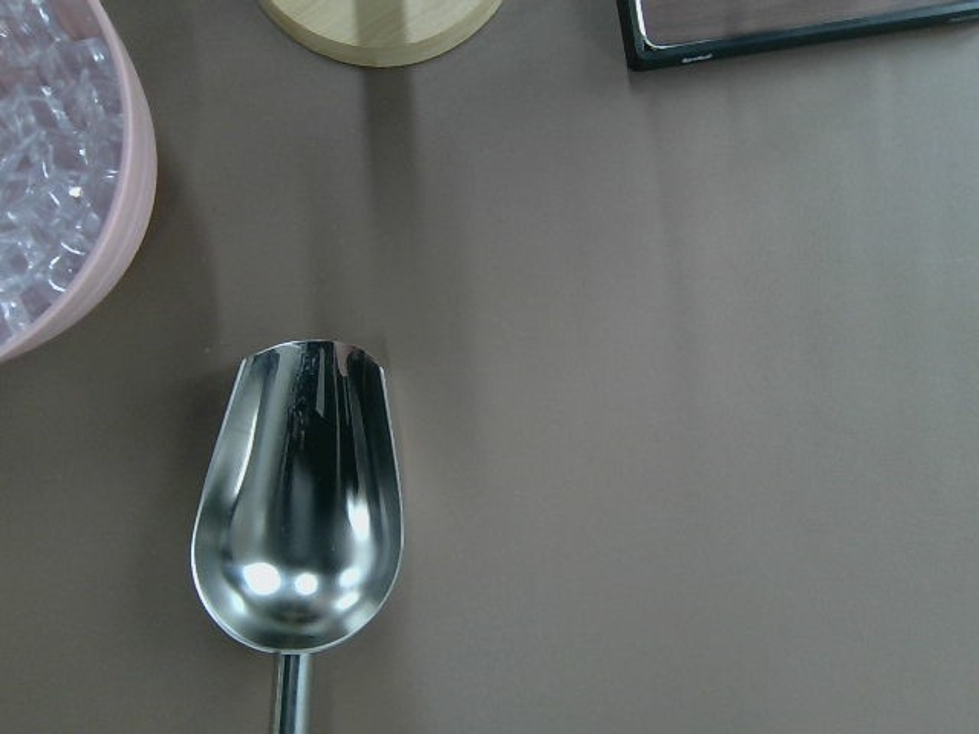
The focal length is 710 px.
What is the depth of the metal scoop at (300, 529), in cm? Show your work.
Real span ≈ 15.1 cm
Edge pixels: (272, 651), (343, 344)
Apparent span = √((343 − 272)² + (651 − 344)²) = 315 px
Depth = focal length × real span ÷ apparent span = 710 × 15.1 ÷ 315 = 34.0 cm
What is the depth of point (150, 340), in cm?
37.2
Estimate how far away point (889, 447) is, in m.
0.389
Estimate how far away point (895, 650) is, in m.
0.389
